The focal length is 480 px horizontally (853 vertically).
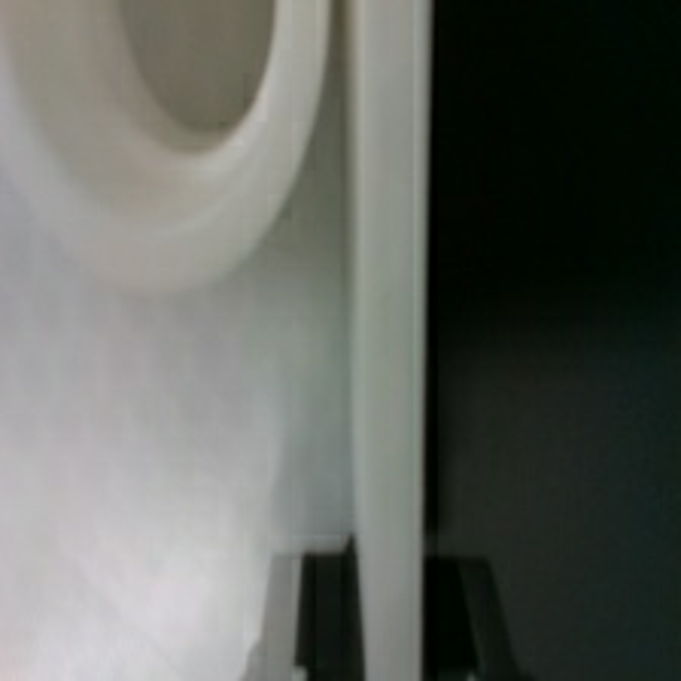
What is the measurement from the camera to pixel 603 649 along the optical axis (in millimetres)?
121
